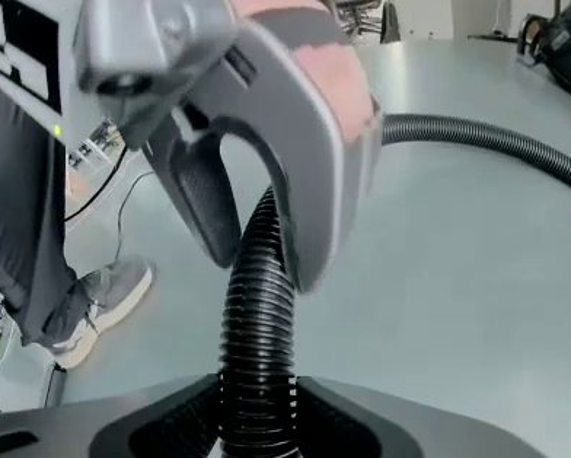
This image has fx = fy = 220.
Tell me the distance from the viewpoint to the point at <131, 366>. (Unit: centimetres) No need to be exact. The depth is 24 cm.
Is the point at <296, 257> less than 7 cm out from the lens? No
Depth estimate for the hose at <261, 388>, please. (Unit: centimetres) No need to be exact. It's 8 cm away.
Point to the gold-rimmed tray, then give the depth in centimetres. I don't see the gold-rimmed tray anywhere in the frame.
